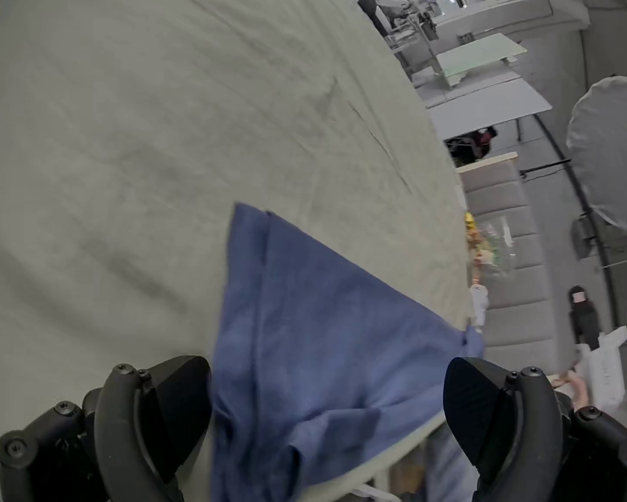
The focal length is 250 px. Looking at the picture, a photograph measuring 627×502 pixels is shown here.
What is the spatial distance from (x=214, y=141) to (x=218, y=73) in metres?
0.055

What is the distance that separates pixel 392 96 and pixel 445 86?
3.863 metres

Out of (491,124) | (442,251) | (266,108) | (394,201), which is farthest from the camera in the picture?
(491,124)

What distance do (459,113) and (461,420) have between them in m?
3.533

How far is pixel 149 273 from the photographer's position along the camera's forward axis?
9.1 cm

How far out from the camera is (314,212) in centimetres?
18.5

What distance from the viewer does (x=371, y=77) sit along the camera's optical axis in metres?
0.376

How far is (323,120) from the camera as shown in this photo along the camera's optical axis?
0.218 meters

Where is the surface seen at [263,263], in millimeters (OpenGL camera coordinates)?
(-29, -7, -143)

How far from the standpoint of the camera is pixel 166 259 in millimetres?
98

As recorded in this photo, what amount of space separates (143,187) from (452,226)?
763 millimetres

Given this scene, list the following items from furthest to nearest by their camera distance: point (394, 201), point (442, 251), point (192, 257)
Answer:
1. point (442, 251)
2. point (394, 201)
3. point (192, 257)

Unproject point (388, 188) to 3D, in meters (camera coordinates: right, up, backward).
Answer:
(0.098, 0.081, -0.310)

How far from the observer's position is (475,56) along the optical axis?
2.507m

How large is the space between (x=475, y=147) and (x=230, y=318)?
4378 mm

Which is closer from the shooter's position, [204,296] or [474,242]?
[204,296]

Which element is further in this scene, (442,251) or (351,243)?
(442,251)

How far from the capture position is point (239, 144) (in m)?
0.139

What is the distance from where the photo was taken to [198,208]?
0.371ft

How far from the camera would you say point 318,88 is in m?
0.222

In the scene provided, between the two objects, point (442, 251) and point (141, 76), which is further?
point (442, 251)

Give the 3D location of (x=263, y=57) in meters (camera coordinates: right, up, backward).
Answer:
(-0.045, 0.158, -0.163)

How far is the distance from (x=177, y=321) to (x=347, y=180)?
190 mm
